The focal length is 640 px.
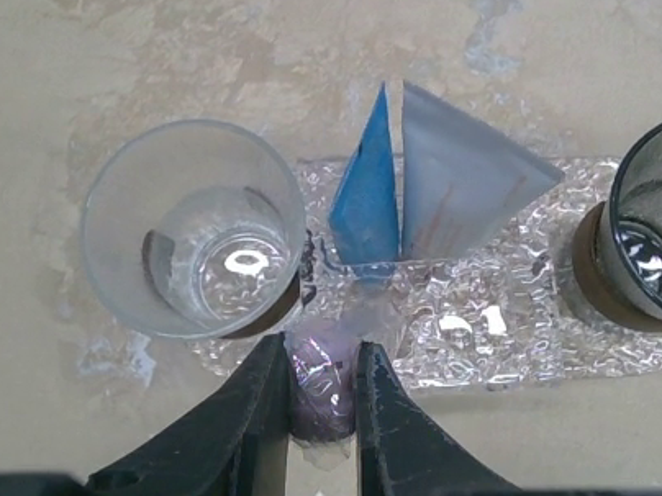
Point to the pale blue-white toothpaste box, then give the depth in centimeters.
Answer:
[423,187], 20.2 centimeters

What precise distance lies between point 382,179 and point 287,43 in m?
0.196

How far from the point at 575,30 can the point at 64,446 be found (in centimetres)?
35.9

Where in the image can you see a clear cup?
(195, 228)

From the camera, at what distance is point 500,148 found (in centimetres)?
16.6

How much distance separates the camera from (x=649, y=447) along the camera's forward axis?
308 mm

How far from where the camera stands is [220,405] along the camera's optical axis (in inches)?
4.00

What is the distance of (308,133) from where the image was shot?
0.357 metres

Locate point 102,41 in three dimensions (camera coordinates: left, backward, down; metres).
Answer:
(0.134, -0.380, -0.121)

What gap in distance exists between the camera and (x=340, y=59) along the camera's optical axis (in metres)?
0.366

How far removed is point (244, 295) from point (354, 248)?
0.334ft

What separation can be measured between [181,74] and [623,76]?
0.252 metres

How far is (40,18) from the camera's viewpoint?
38.7cm

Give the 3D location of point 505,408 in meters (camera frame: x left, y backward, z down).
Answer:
(-0.088, -0.318, 0.081)

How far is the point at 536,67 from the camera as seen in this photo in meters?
0.356

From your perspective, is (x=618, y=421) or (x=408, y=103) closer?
(x=408, y=103)

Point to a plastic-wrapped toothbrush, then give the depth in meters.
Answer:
(321, 392), 0.130 meters

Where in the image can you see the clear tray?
(513,326)

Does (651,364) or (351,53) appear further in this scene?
(351,53)

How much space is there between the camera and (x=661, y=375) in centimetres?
31.5
